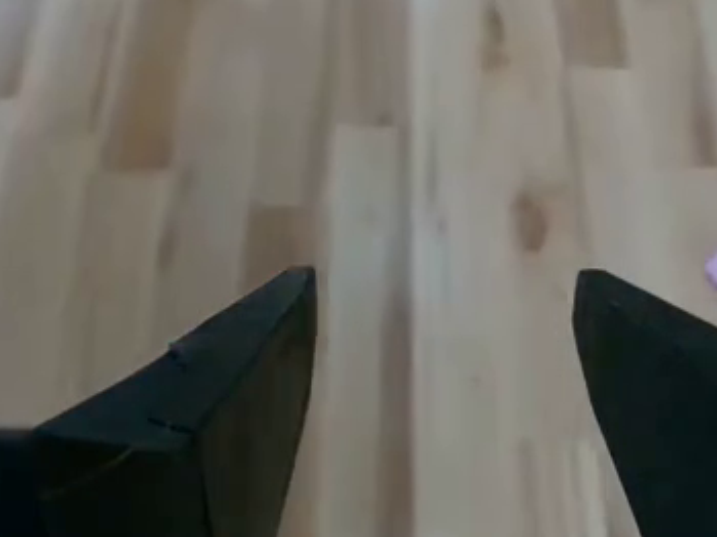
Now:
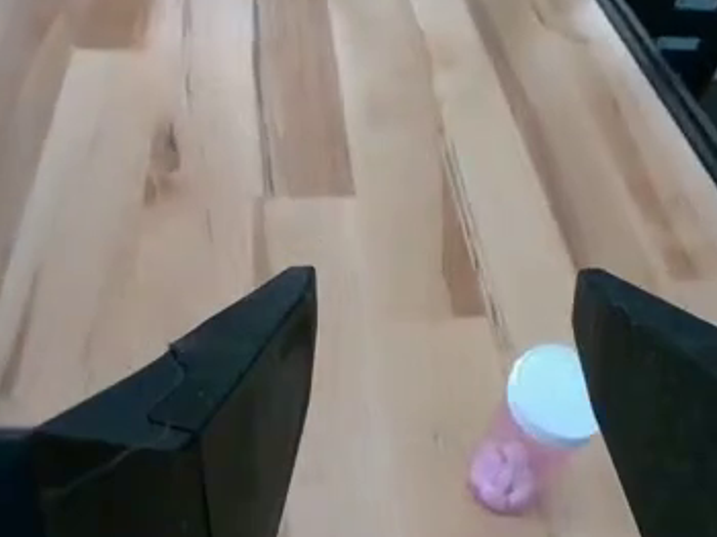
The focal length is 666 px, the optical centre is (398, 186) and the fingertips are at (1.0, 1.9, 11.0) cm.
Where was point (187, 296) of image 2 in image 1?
[526, 147]
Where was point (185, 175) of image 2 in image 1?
[509, 47]
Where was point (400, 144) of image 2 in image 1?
[662, 21]
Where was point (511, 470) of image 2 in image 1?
out of view
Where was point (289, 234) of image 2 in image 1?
[587, 99]
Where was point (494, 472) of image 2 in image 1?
out of view
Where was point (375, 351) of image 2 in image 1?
[647, 187]
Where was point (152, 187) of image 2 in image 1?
[489, 57]
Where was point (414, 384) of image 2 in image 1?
[672, 210]
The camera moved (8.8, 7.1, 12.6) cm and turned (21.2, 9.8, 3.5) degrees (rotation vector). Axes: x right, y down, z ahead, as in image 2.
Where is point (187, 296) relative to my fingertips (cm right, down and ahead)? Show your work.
Match in image 1: (526, 147)
Lens distortion: small
With the camera's turn undone = (526, 147) rotated by (-21.2, -9.8, -3.5) degrees = (418, 395)
Disparity in x = 418 - 187 = 231 px
Pixels from centre = 418 - 398 = 20 px
Depth = (focal length × move right - pixels from centre × move ahead) / disparity = (666 × 8.8 - 20 × 12.6) / 231 = (5860.8 - 252) / 231 = 5608.8 / 231 = 24.3 cm
Right of the camera = (x - centre x) × depth / focal length = (187 - 398) × 24.3 / 666 = -7.7 cm
Down from the camera = (y - centre y) × depth / focal length = (296 - 186) × 24.3 / 666 = 4.0 cm
Offset = (right, down, depth) - fingertips = (-7.7, 4.0, 24.3) - (1.0, 1.9, 11.0) = (-8.7, 2.1, 13.3) cm
Is that point where the fingertips would close? no
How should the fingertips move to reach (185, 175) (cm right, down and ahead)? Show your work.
Match in image 1: (509, 47)
Lens distortion: small
With the camera's turn undone = (509, 47) rotated by (-21.2, -9.8, -3.5) degrees = (391, 294)
Disparity in x = 391 - 185 = 206 px
Pixels from centre = 391 - 398 = -7 px
Depth = (focal length × move right - pixels from centre × move ahead) / disparity = (666 × 8.8 - (-7) × 12.6) / 206 = (5860.8 - (-88.2)) / 206 = 5949 / 206 = 28.9 cm
Right of the camera = (x - centre x) × depth / focal length = (185 - 398) × 28.9 / 666 = -9.2 cm
Down from the camera = (y - centre y) × depth / focal length = (175 - 186) × 28.9 / 666 = -0.5 cm
Offset = (right, down, depth) - fingertips = (-9.2, -0.5, 28.9) - (1.0, 1.9, 11.0) = (-10.2, -2.4, 17.9) cm
Is that point where the fingertips would close? no
